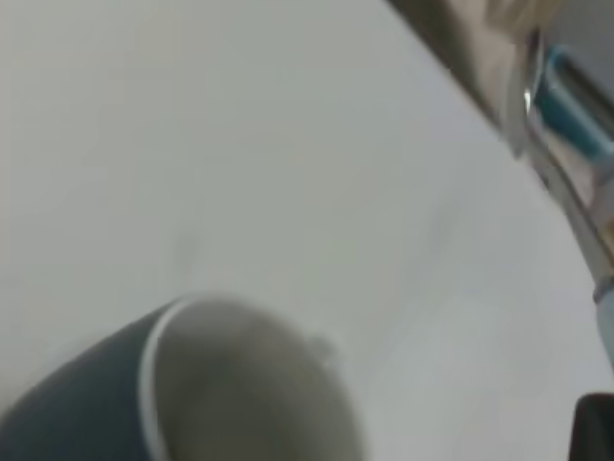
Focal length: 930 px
- What's the range from the camera to the surface at (x=388, y=367) (m)?
- 0.451 metres
- Need the farther of the surface at (x=307, y=180) and the surface at (x=162, y=241) from the camera.
- the surface at (x=307, y=180)
- Is the surface at (x=596, y=87) or is the surface at (x=468, y=138) the farther one from the camera?
- the surface at (x=596, y=87)
- Depth comparison between the surface at (x=93, y=190) and the surface at (x=248, y=48): which is farther?
- the surface at (x=248, y=48)
- how far the surface at (x=468, y=138) from the surface at (x=596, y=87)
Use m.
- 0.796 metres
- Distance from the surface at (x=93, y=190) to the surface at (x=248, y=48) (m)?
- 0.186 metres
